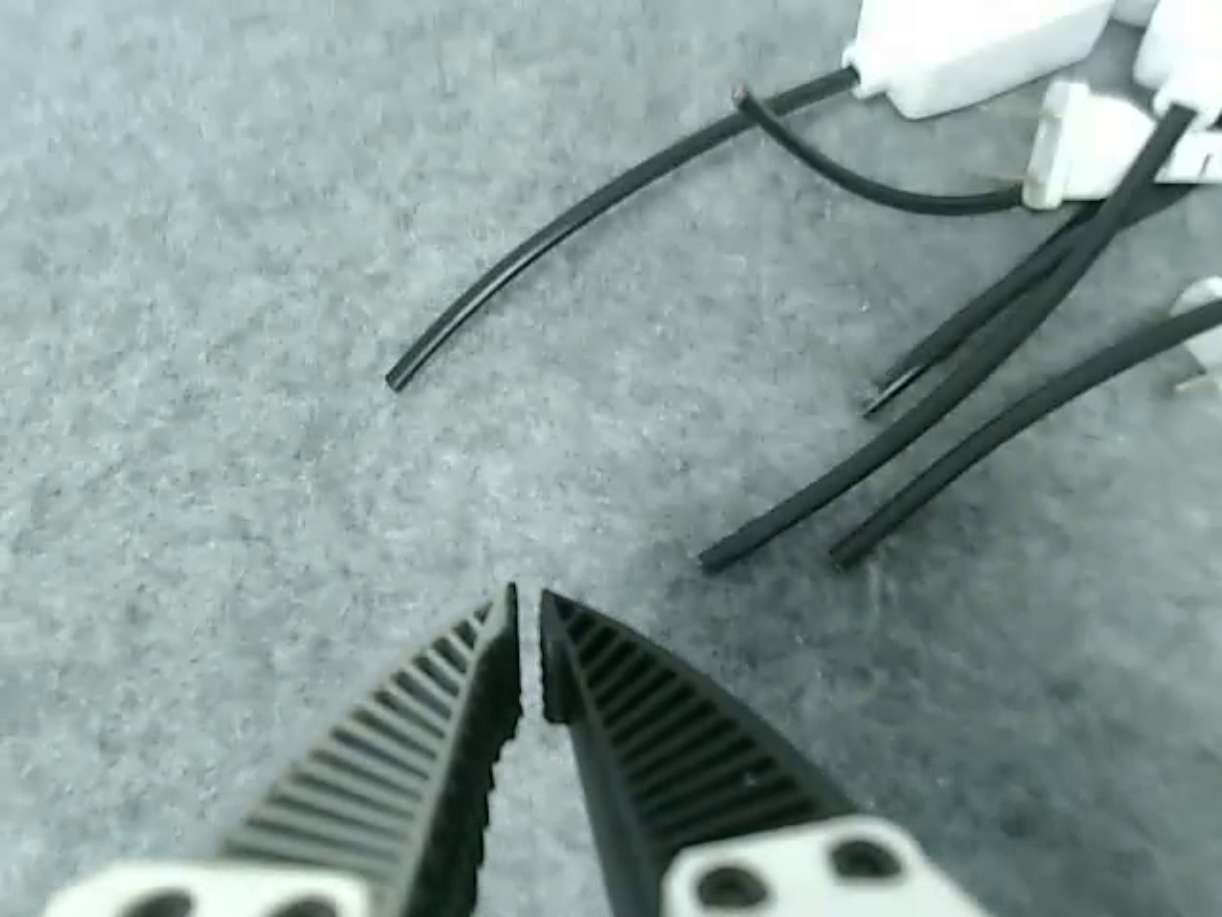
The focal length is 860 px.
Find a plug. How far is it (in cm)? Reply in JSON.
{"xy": [936, 56], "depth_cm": 16.4}
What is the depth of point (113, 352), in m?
0.206
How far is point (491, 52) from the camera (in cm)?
20.5
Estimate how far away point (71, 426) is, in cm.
20.1
